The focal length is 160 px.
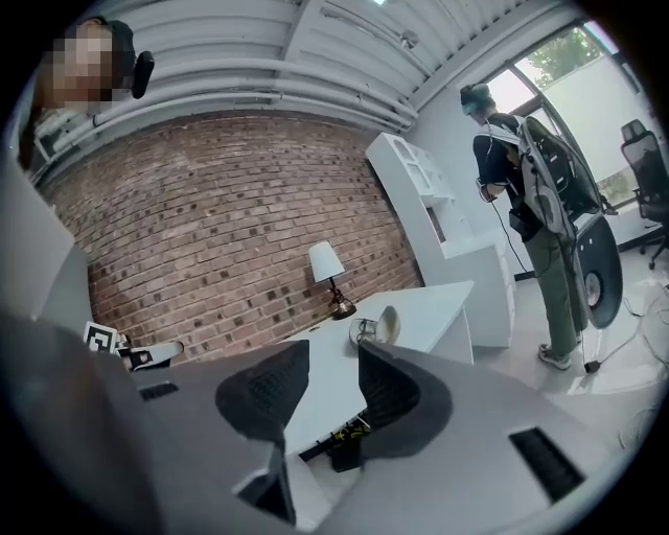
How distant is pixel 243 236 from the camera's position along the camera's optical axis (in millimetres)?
740

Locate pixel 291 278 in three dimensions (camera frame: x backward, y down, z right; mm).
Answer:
(-809, 68, -230)

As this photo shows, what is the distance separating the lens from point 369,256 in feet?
3.510

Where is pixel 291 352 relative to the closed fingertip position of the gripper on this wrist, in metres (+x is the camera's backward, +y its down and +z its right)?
(0.012, 0.004, -0.022)

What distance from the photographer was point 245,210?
2.521 ft

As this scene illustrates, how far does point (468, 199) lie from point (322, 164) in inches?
69.59

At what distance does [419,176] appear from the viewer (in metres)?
1.106

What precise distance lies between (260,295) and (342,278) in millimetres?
466

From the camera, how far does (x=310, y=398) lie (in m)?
0.259

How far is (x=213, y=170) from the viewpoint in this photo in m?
0.716

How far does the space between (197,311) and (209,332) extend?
11.2cm

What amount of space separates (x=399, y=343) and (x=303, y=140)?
144.1cm

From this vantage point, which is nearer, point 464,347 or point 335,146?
point 464,347

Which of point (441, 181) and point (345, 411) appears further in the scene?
point (441, 181)

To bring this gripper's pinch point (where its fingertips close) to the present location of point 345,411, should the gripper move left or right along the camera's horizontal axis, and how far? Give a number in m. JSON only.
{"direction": "right", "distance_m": 0.024}

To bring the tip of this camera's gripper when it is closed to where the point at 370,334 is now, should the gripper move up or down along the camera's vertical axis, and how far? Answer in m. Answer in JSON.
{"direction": "down", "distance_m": 0.141}

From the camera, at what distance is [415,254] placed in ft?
3.908

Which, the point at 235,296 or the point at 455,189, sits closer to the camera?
the point at 235,296

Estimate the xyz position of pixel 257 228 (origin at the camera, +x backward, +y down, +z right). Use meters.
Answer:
(-0.783, -0.199, -0.412)

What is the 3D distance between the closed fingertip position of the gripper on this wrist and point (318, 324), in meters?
0.722

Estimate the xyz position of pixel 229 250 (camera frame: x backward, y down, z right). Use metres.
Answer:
(-0.697, -0.076, -0.523)

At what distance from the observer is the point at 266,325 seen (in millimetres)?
703

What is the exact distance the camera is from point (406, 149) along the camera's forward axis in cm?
113.5

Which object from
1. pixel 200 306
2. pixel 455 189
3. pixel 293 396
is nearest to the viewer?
pixel 293 396

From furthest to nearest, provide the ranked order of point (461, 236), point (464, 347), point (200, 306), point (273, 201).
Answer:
point (461, 236) > point (273, 201) > point (200, 306) > point (464, 347)

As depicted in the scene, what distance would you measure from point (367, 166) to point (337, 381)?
5.154ft

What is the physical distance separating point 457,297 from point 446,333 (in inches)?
8.88
